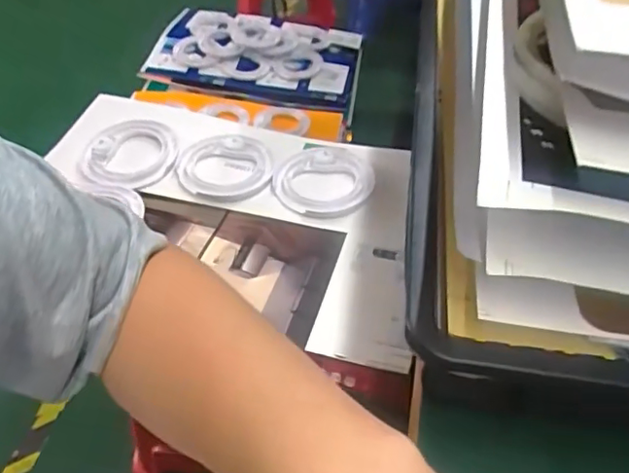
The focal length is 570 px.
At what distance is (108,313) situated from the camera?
0.292 meters

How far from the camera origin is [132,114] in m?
0.856

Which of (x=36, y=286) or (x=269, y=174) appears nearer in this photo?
(x=36, y=286)

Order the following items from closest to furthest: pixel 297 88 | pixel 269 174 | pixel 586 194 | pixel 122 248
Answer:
pixel 586 194
pixel 122 248
pixel 269 174
pixel 297 88

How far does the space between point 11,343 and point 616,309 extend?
308 millimetres

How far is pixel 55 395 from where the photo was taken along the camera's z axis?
328 millimetres

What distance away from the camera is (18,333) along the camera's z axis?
27.3 cm

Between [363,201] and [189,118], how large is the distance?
1.018ft

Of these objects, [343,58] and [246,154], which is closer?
[246,154]

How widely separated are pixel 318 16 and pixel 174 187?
1605 mm

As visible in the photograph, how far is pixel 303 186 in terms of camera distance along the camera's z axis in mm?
759

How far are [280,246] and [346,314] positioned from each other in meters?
0.126

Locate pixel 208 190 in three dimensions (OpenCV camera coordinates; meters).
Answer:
(-0.139, -0.061, 0.746)

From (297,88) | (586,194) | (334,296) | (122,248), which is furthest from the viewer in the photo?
(297,88)

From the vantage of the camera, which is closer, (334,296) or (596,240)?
(596,240)

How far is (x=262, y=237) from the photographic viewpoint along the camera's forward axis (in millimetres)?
696

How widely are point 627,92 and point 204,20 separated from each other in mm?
1565

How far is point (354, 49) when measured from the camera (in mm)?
1574

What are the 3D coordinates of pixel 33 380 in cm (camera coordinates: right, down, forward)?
(-15.8, 8.0, 31.9)

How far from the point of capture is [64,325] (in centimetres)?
28.1

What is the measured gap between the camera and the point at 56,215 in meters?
0.273

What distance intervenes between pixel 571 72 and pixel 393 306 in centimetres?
43.4

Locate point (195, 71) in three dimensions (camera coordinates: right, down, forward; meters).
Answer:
(-0.301, -0.418, 1.440)
